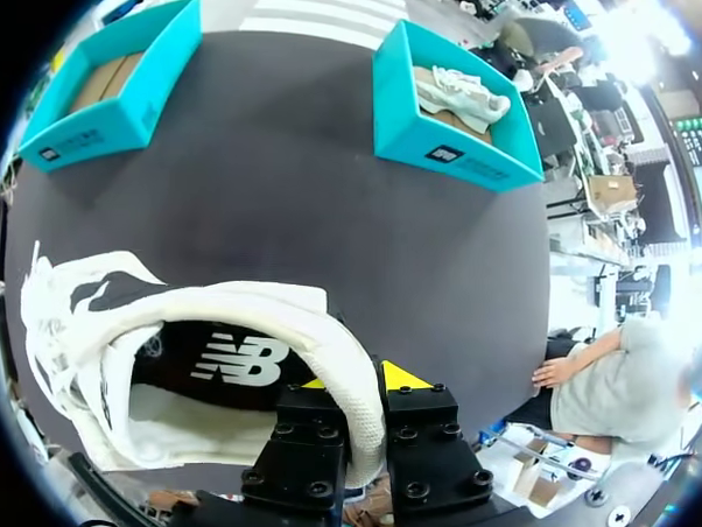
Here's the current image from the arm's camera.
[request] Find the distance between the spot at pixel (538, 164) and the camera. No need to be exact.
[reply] 41 centimetres.
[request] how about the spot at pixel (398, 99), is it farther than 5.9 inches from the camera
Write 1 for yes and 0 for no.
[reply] 1
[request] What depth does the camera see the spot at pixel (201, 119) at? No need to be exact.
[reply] That's 31 centimetres.
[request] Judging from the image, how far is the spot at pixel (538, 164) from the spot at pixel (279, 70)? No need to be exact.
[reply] About 59 centimetres apart.
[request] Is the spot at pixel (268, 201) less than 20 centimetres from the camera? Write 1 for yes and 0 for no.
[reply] 0
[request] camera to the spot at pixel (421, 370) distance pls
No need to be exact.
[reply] I'd say 42 centimetres.
